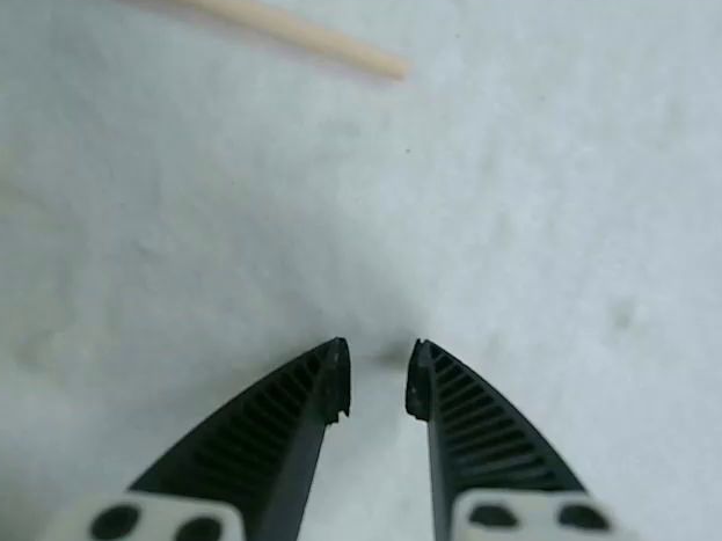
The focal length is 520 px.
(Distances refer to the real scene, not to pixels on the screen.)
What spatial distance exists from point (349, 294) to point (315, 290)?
10 mm

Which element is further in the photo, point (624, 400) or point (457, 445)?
point (624, 400)

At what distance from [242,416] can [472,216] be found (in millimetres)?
90

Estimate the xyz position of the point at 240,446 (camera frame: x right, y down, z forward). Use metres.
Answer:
(-0.022, 0.032, 0.095)

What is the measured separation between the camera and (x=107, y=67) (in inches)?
5.32

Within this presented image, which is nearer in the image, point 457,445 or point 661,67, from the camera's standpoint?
point 457,445

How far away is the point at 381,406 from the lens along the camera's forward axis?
162 millimetres

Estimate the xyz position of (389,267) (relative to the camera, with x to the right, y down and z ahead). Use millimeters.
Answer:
(9, -1, 154)

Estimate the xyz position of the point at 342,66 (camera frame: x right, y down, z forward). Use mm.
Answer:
(-5, -55, 141)

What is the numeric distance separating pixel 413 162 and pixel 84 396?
0.373 feet

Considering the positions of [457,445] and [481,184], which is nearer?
[457,445]

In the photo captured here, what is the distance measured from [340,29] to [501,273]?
0.085 metres

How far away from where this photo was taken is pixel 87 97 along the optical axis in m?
0.136

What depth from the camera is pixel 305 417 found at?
0.104 metres

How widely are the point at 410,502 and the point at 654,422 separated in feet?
0.307

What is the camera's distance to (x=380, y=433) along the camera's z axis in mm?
164

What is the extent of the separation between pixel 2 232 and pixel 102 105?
0.135ft

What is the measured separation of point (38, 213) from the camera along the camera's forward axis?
14.0 centimetres

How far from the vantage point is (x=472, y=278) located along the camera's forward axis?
0.161m

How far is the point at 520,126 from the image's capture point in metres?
0.155

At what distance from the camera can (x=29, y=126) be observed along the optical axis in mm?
135
